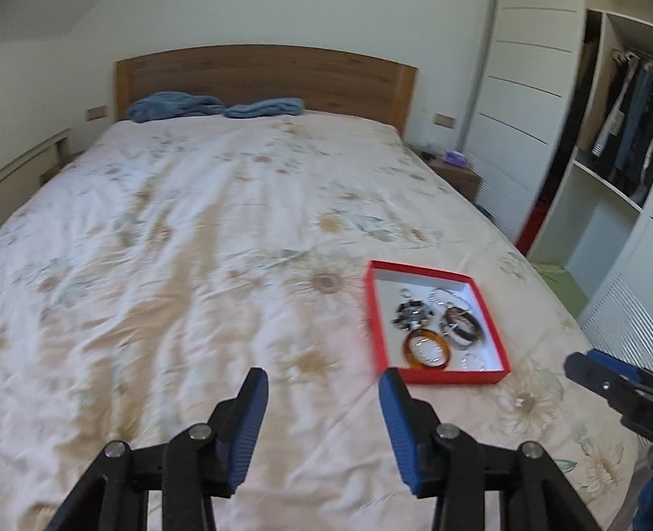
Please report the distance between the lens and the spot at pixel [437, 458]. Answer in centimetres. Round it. Roughly 6 centimetres from the viewpoint.
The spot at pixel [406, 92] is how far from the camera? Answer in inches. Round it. Its depth is about 65 inches.
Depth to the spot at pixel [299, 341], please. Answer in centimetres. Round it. I'd say 39 centimetres.
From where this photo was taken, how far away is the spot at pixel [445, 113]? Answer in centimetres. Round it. Close to 183 centimetres.
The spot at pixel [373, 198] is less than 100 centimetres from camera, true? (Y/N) Y.
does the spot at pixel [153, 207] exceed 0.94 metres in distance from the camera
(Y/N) N.
